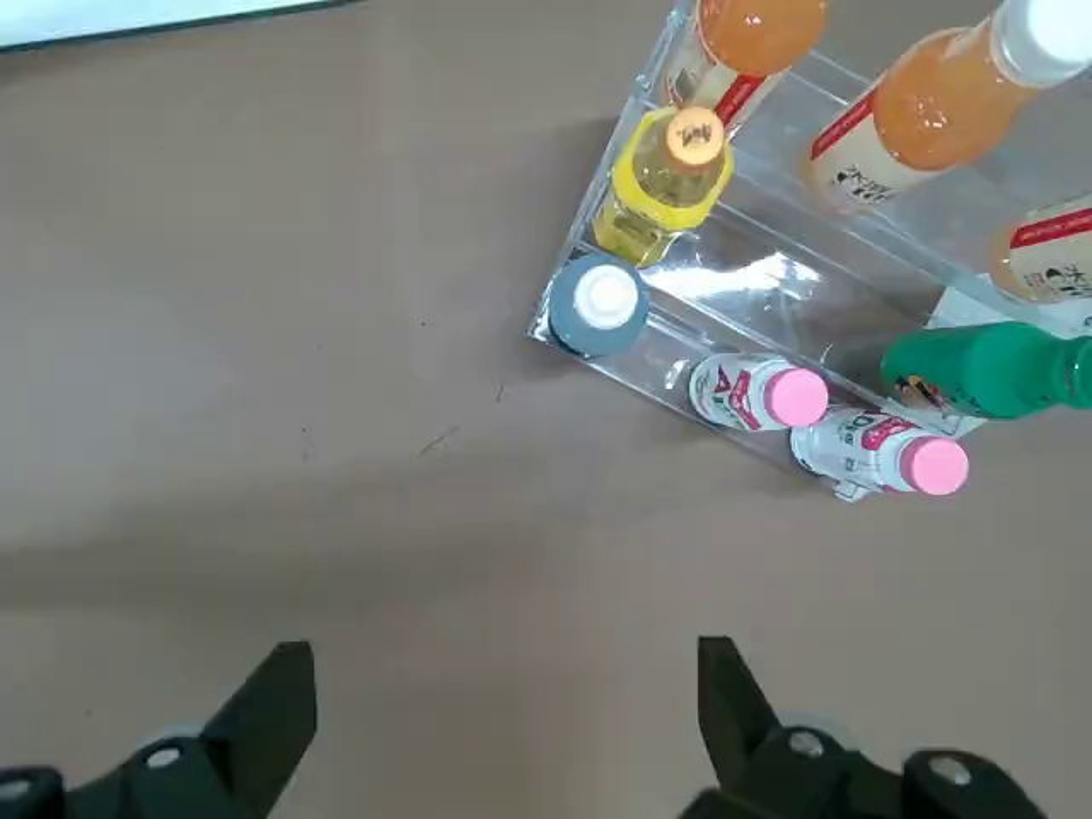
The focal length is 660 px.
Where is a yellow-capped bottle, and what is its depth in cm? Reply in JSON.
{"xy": [673, 169], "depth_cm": 33.1}
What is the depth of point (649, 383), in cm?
63.4
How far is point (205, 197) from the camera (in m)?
0.621
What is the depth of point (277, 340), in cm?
63.0
